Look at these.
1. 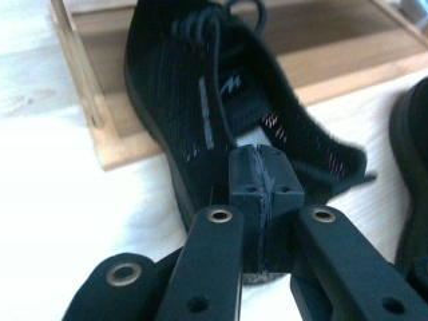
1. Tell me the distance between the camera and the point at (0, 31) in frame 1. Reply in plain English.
Its depth is about 12.4 inches.
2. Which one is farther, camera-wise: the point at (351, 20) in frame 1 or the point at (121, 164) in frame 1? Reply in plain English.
That would be the point at (351, 20) in frame 1.
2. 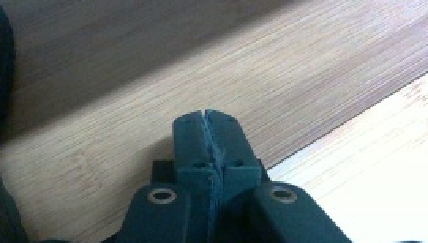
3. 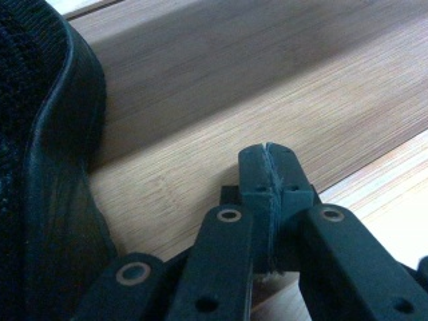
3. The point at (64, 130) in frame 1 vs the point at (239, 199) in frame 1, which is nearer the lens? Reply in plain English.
The point at (239, 199) in frame 1 is closer.
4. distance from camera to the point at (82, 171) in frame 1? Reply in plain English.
About 9.3 inches.
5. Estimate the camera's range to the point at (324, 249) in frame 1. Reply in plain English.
2.4 inches from the camera.
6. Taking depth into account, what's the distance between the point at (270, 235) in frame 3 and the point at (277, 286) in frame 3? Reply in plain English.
~0.7 inches
